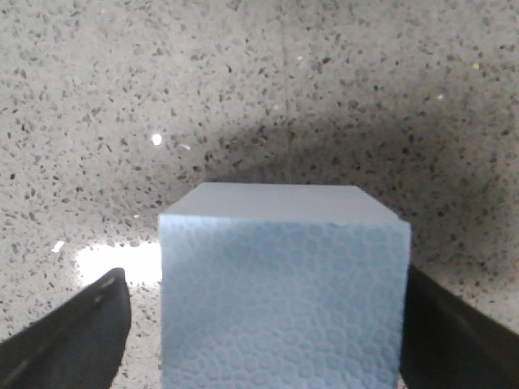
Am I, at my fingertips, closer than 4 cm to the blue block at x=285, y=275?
yes
